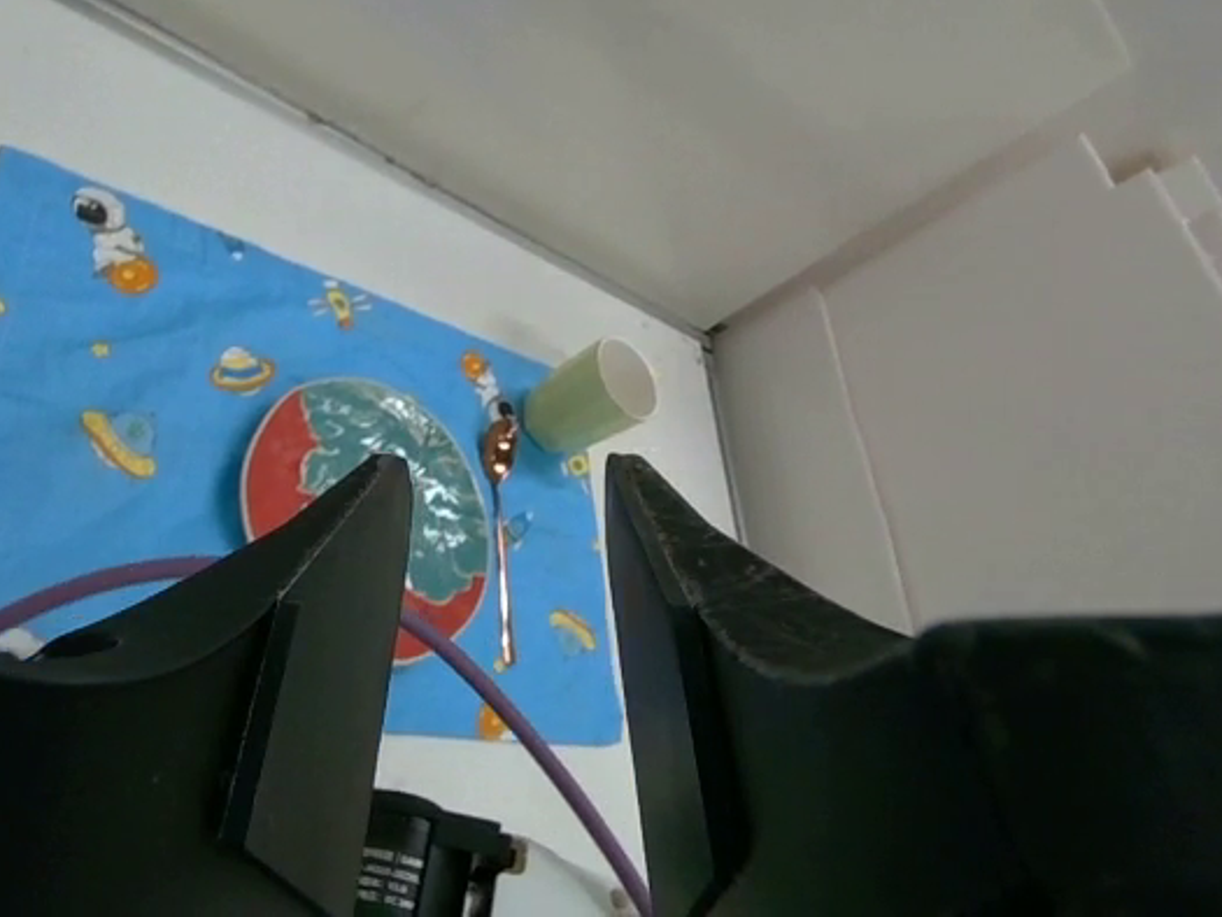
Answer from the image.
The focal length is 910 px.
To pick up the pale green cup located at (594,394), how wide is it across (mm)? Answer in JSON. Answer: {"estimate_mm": 76}
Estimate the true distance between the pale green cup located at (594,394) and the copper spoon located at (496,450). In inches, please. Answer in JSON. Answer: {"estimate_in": 3.9}
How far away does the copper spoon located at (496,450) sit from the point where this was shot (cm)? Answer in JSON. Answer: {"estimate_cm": 80.3}
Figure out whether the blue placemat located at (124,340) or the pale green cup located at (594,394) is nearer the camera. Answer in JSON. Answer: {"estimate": "blue placemat"}
